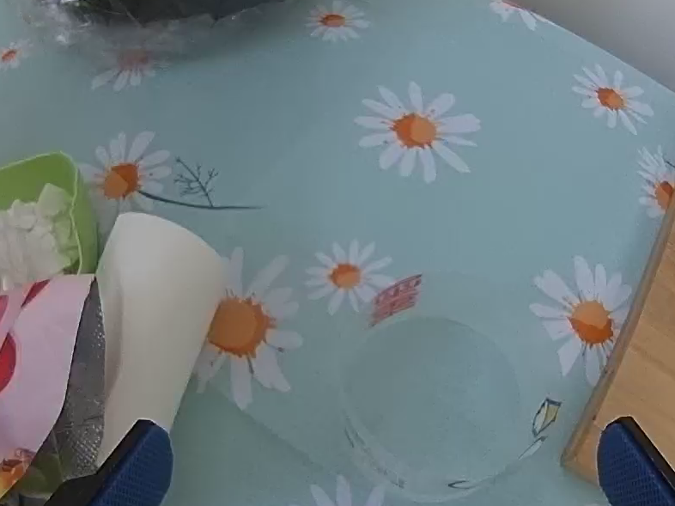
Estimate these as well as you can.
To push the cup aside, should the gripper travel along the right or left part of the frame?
right
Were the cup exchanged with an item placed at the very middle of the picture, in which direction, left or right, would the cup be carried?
left
